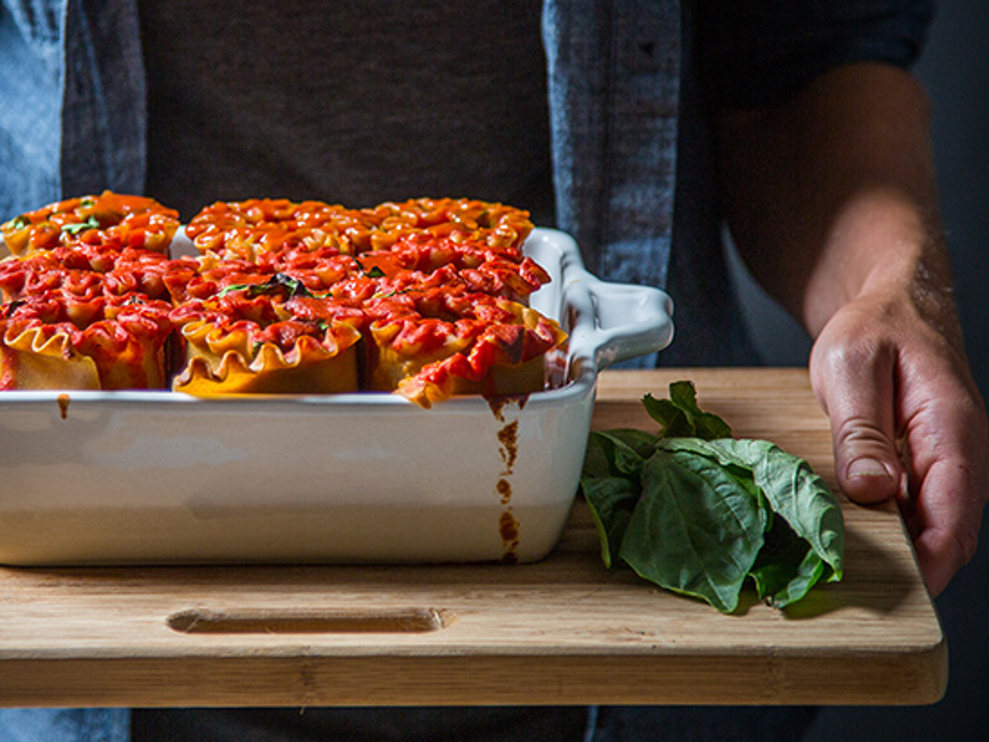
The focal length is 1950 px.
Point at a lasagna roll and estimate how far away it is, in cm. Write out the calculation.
Position in the image: (457, 345)
Endpoints: (370, 340), (558, 347)
Apparent span = sqrt((558 - 370)^2 + (347 - 340)^2) = 188 px
Physical span ≈ 6.9 cm
Distance from the camera = focal length * physical span / apparent span = 1950 * 6.9 / 188 = 71.6 cm
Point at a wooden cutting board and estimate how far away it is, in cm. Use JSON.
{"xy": [257, 623], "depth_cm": 70.1}
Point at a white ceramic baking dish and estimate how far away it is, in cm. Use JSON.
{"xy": [260, 446], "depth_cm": 71.0}
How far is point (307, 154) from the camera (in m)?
1.04
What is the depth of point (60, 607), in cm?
70.6
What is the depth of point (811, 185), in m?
1.01
